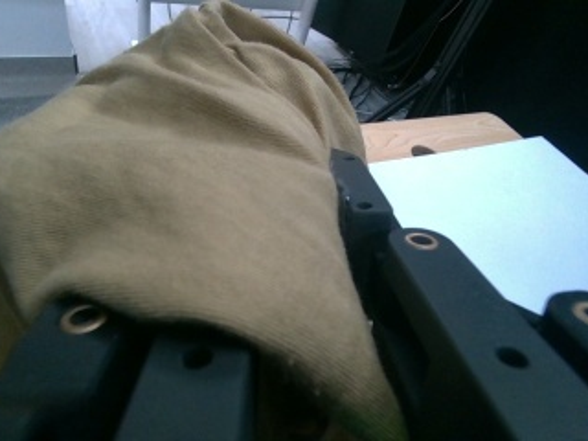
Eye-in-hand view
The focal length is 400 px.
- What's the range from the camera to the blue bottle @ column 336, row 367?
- This image doesn't seem to have a blue bottle in it.
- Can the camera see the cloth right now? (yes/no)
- Yes.
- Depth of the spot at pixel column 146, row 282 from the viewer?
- 6.2 cm.
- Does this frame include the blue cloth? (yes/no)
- No.
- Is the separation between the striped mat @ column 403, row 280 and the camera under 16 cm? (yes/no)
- I don't see the striped mat anywhere in the frame.
